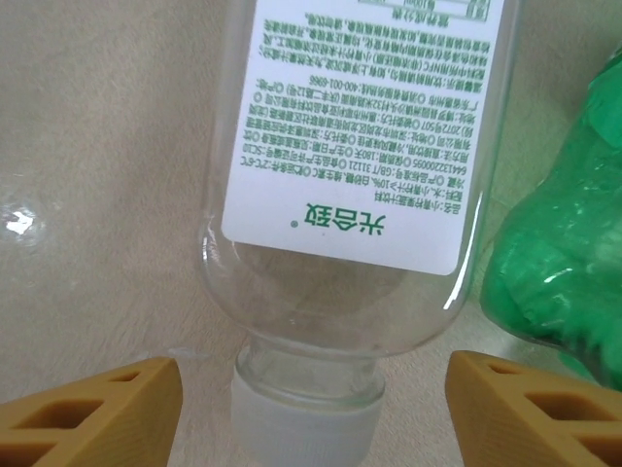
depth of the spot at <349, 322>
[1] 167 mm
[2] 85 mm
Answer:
[2] 85 mm
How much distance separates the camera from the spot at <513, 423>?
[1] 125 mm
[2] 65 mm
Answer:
[2] 65 mm
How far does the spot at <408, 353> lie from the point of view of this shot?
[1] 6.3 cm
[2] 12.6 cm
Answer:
[2] 12.6 cm
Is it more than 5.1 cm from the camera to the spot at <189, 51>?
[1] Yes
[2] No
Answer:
[1] Yes
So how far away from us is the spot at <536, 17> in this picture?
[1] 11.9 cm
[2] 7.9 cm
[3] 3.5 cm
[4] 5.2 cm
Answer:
[1] 11.9 cm
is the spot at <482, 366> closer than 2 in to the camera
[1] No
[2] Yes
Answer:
[1] No
